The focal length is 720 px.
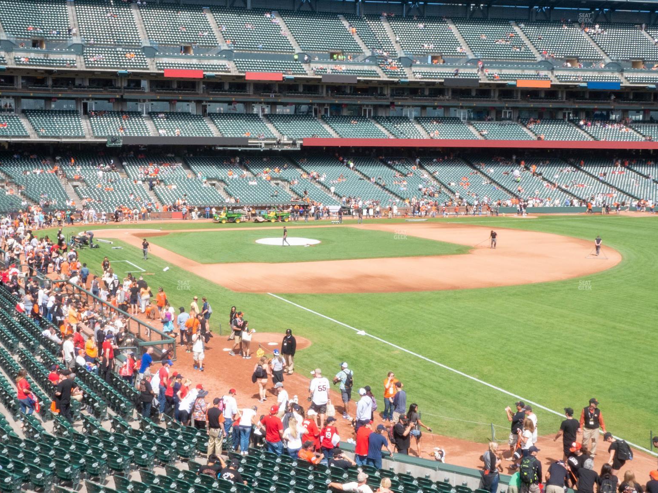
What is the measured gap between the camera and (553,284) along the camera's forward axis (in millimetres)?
35432

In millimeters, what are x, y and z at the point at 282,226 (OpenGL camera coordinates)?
(-3869, 1648, -59813)

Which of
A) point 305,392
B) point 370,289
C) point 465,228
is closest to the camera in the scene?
point 305,392

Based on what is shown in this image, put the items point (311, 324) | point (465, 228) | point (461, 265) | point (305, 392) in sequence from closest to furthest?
point (305, 392) < point (311, 324) < point (461, 265) < point (465, 228)

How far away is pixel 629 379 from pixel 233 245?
3075 centimetres

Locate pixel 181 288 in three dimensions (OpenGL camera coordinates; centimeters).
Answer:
(-685, -195, -3318)

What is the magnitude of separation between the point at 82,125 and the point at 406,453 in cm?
6118

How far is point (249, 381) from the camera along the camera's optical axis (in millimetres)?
20759

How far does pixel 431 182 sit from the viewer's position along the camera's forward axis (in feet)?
249

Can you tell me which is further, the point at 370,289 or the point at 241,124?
the point at 241,124

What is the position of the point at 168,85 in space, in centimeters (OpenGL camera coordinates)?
(-1678, 1686, -7469)

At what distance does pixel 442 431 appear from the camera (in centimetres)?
1729

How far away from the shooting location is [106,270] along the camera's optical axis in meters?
30.0

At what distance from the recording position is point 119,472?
12988mm

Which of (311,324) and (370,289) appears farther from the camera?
(370,289)

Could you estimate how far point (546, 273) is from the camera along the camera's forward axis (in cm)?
3834

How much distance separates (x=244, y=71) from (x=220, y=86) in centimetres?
424

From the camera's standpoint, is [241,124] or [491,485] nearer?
[491,485]

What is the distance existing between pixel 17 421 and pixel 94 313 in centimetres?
920

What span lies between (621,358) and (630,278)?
15.3m

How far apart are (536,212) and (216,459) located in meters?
63.7

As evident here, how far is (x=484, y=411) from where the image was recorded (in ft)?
61.0

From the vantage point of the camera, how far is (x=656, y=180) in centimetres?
8072
